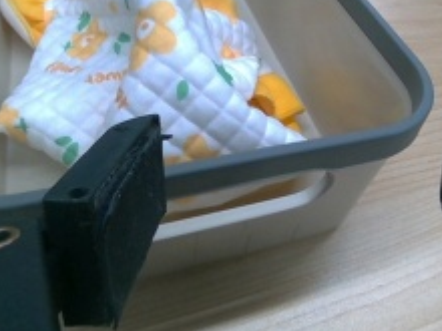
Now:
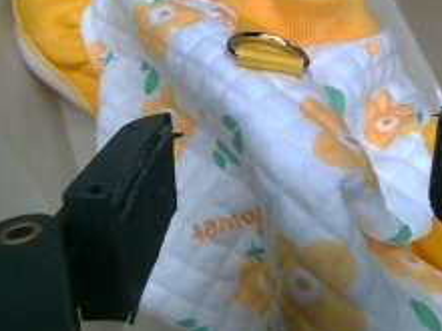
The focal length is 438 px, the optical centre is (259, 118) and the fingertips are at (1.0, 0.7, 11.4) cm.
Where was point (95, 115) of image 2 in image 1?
[36, 44]
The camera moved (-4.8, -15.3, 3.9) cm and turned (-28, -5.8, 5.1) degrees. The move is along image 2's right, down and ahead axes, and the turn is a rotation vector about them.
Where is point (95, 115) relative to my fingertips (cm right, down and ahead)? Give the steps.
Match in image 1: (36, 44)
Lens distortion: small
With the camera's turn undone = (36, 44) rotated by (28, 5.8, -5.1) degrees = (31, -182)
Shift in y = -182 − 115 = -297 px
Pixels from centre = -182 − 118 = -300 px
Depth = (focal length × move down − pixels from centre × move ahead) ÷ shift = (438 × (-15.3) − (-300) × 3.9) ÷ (-297) = (-6701.4 − (-1170)) ÷ (-297) = -5531.4 ÷ (-297) = 18.6 cm
Right of the camera = (x − centre x) × depth ÷ focal length = (95 − 259) × 18.6 ÷ 438 = -7.0 cm
Down from the camera = (y − centre y) × depth ÷ focal length = (115 − 118) × 18.6 ÷ 438 = -0.1 cm
From the fingertips = (right, down, depth) − fingertips = (-7.0, -0.1, 18.6) − (1.0, 0.7, 11.4) = (-8.0, -0.8, 7.2) cm
Would the fingertips close on that exact spot? no
